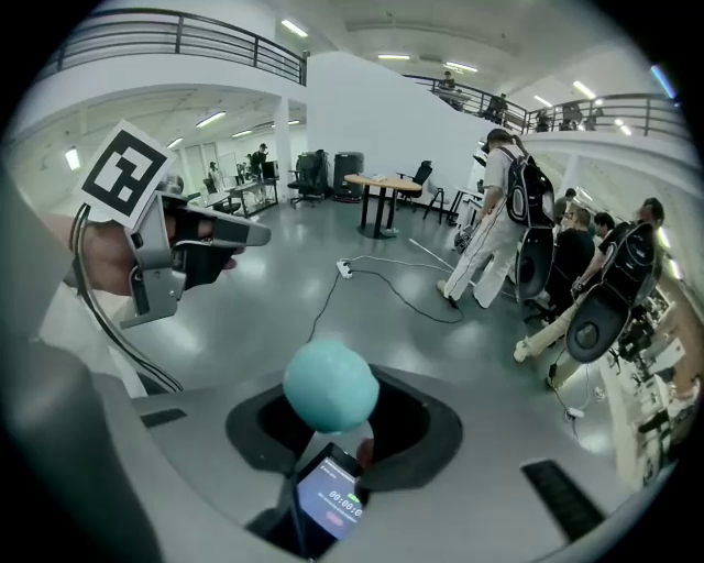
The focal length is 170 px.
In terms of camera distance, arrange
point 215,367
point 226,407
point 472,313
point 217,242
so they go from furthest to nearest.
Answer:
point 472,313 > point 215,367 > point 226,407 > point 217,242

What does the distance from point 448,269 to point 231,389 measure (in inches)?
90.07

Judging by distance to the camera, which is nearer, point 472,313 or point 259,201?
point 472,313

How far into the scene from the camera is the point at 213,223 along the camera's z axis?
5.18 inches

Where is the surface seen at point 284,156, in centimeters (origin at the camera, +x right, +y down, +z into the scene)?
(-126.9, -238.6, 256.9)

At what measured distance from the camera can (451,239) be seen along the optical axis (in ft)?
7.955

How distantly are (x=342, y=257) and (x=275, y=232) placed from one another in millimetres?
1174

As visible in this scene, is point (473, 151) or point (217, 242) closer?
point (217, 242)

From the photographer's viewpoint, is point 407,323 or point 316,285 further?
point 316,285

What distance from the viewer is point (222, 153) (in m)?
3.510

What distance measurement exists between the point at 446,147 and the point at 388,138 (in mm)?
1183

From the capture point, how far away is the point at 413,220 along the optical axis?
2.795 meters

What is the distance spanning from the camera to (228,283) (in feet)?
4.849

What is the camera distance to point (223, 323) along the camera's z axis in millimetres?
1149

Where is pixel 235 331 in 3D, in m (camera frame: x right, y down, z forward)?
(-0.898, 0.379, 1.113)

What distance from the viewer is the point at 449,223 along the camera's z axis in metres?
2.898

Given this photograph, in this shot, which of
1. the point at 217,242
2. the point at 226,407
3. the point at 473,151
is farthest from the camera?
the point at 473,151

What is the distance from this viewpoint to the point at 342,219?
2.611 metres

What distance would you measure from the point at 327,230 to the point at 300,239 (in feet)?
1.362

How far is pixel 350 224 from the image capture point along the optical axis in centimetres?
246.4

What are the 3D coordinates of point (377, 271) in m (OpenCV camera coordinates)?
(0.270, -0.122, 1.692)

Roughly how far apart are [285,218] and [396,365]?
2.697 m

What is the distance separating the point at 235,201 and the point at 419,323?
12.951 feet
